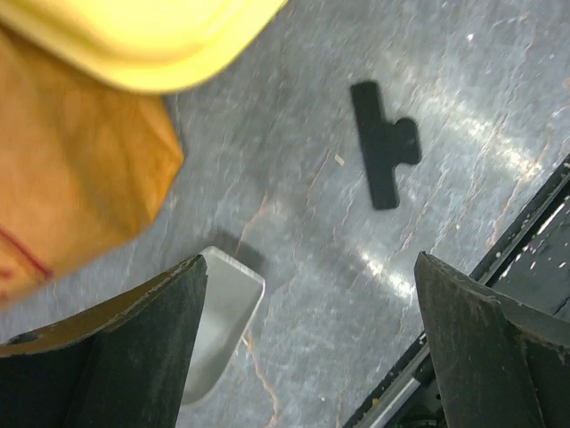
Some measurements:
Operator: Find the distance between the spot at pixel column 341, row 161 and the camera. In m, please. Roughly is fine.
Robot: Maybe 0.31 metres.
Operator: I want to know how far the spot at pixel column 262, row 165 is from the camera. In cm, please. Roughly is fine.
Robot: Roughly 31 centimetres.
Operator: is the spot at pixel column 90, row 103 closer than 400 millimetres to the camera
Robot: yes
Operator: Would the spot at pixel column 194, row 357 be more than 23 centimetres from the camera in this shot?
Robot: yes
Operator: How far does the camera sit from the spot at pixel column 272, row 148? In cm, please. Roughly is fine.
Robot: The spot at pixel column 272, row 148 sits about 31 centimetres away.
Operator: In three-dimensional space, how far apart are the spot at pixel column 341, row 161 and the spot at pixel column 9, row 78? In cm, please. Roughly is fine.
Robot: Best guess: 21 centimetres.
